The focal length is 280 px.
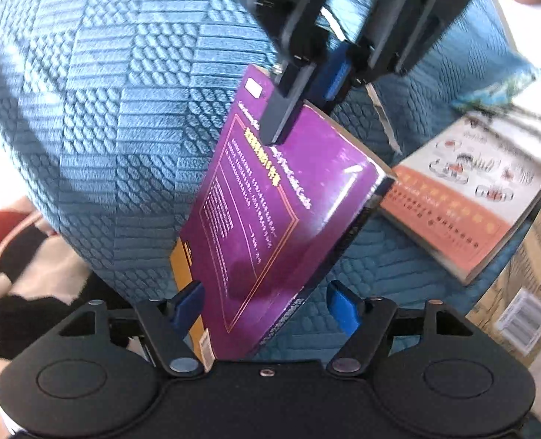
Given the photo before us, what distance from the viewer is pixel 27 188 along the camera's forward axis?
0.641ft

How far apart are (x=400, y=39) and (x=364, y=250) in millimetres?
170

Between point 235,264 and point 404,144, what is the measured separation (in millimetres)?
224

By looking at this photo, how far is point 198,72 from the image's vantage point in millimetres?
207

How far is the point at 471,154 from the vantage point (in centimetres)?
21.7

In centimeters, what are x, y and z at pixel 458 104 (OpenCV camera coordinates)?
(22.9, -14.0, 26.4)

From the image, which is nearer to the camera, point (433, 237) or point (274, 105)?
point (274, 105)

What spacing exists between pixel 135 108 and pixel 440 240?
0.27m

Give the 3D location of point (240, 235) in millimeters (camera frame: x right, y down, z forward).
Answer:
(-17, 9, 161)

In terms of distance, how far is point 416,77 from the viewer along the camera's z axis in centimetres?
22.6

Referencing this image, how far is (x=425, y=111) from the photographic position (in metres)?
0.24

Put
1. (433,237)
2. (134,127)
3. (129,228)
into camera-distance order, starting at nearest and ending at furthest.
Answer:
(433,237) → (134,127) → (129,228)

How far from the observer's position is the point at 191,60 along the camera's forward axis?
0.20 m

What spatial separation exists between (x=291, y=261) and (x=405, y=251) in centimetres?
13.2

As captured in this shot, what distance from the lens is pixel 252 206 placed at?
15.1 cm

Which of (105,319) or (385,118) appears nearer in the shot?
(105,319)

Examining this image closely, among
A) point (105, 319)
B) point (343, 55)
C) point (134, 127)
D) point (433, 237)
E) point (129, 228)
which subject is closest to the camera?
point (105, 319)

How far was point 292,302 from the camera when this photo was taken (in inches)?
4.66

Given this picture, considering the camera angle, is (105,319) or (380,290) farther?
(380,290)

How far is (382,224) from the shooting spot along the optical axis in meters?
0.24

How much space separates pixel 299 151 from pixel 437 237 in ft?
0.44

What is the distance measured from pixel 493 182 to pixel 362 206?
0.18 metres

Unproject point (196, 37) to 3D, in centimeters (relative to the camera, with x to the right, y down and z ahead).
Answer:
(-6.2, -15.3, 19.3)
